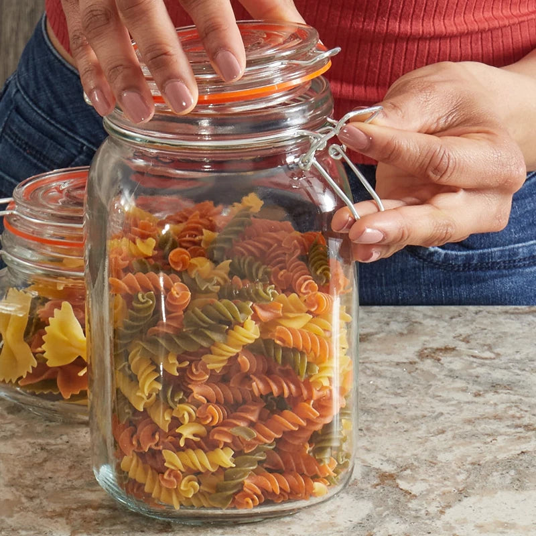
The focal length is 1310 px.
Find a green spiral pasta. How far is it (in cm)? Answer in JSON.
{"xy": [183, 341], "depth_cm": 58.3}
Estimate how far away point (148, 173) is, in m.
0.602
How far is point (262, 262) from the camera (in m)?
0.586
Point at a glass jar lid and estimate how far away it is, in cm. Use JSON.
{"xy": [262, 57], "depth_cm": 58.6}
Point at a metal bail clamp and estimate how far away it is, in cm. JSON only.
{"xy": [338, 155], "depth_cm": 62.4}
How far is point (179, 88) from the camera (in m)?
0.551
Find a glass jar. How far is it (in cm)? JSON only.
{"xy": [222, 293], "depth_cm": 58.2}
